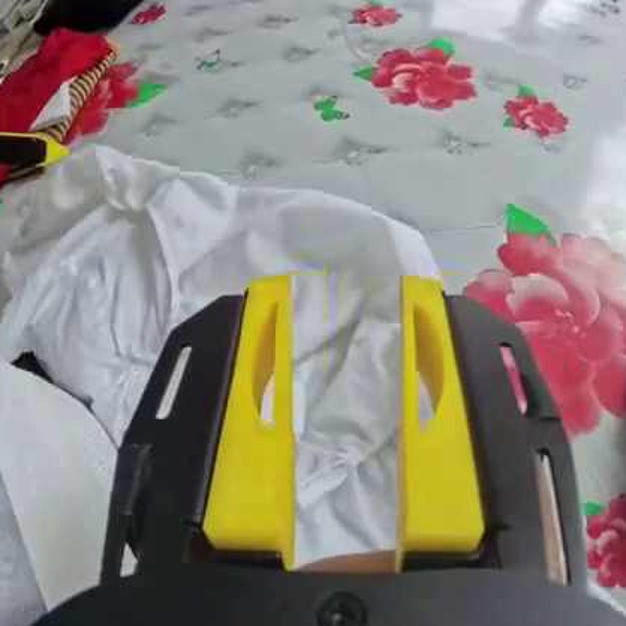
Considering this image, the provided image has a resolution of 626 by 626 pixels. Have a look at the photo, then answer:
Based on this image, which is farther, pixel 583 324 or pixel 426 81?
pixel 426 81

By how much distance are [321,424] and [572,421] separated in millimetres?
245

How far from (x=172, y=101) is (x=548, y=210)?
605 millimetres

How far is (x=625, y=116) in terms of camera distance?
481 millimetres

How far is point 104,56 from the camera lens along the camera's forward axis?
0.675m

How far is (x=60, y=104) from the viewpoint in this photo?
60.7 cm

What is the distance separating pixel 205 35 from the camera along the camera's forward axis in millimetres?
707

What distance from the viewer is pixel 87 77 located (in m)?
0.665

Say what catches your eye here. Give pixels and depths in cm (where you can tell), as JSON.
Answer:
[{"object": "white skirt", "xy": [131, 261]}, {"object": "bed", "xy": [535, 23], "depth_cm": 58.9}]

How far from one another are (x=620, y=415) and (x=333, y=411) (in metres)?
0.289

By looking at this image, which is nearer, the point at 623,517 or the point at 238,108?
the point at 623,517

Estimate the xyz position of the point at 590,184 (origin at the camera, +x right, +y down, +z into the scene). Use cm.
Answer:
(35.3, -15.9, 44.8)

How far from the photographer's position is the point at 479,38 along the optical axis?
1.925ft

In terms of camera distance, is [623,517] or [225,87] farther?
[225,87]

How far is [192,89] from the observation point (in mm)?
639

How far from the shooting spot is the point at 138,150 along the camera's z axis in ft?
1.972

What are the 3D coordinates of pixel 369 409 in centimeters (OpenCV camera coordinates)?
(5.1, 8.9, 37.7)

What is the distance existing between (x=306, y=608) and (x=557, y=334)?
0.425 meters
